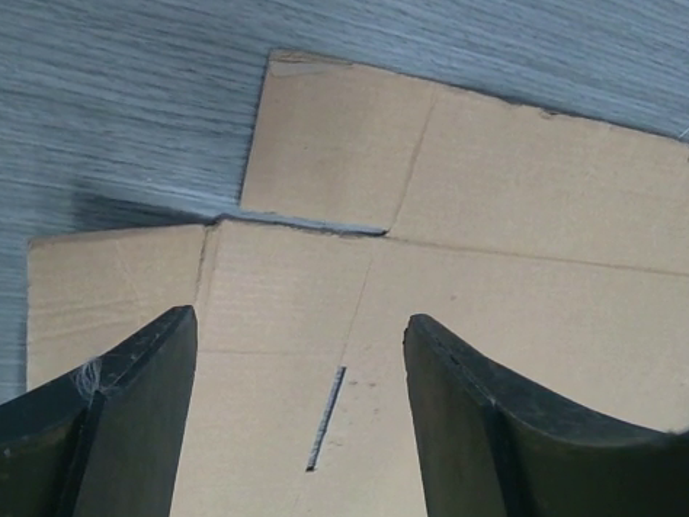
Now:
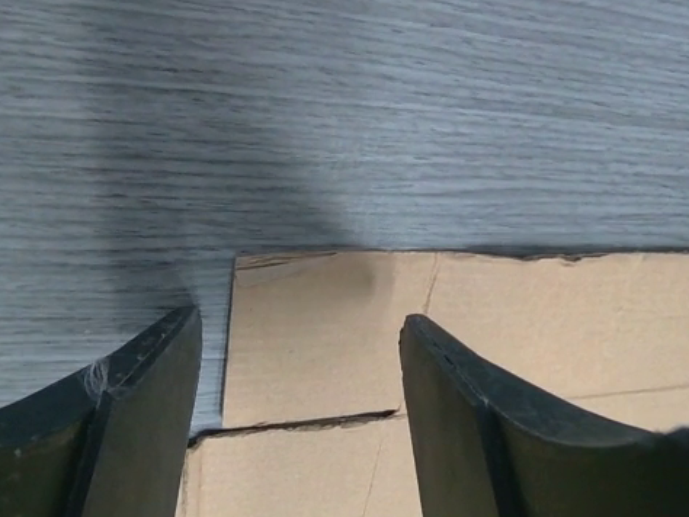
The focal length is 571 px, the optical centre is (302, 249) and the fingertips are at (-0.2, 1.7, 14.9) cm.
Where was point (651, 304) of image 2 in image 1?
[614, 175]
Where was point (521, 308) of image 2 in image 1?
[502, 152]
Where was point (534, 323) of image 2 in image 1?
[512, 169]
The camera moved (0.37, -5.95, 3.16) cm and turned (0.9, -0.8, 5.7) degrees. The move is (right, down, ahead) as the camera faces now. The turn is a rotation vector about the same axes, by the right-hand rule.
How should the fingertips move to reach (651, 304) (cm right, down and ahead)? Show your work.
In image 1: (614, 175)
Lens distortion: small
Without the rotation = (614, 175) rotated by (-0.9, 0.8, -5.7) degrees = (615, 152)
Parallax in y = 152 - 304 = -152 px
Pixels from centre = 152 - 249 = -97 px
Depth = (focal length * move down - pixels from centre * move ahead) / parallax = (571 * (-5.95) - (-97) * 3.16) / (-152) = (-3397.45 - (-306.52)) / (-152) = -3090.93 / (-152) = 20.3 cm
Right of the camera ≈ 12.6 cm
Down from the camera ≈ 2.0 cm
Offset = (right, down, depth) - fingertips = (12.6, 2.0, 20.3) - (-0.2, 1.7, 14.9) = (12.8, 0.3, 5.4) cm
Between the fingers? no
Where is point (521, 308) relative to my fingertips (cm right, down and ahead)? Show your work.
In image 1: (502, 152)
Lens distortion: small
Without the rotation = (502, 152) rotated by (-0.9, 0.8, -5.7) degrees = (500, 141)
Parallax in y = 141 - 308 = -167 px
Pixels from centre = 141 - 249 = -108 px
Depth = (focal length * move down - pixels from centre * move ahead) / parallax = (571 * (-5.95) - (-108) * 3.16) / (-167) = (-3397.45 - (-341.28)) / (-167) = -3056.17 / (-167) = 18.3 cm
Right of the camera = (x - centre x) * depth / focal length = (521 - 302) * 18.3 / 571 = 7.0 cm
Down from the camera = (y - centre y) * depth / focal length = (308 - 249) * 18.3 / 571 = 1.9 cm
Offset = (right, down, depth) - fingertips = (7.0, 1.9, 18.3) - (-0.2, 1.7, 14.9) = (7.2, 0.2, 3.4) cm
Between the fingers? no
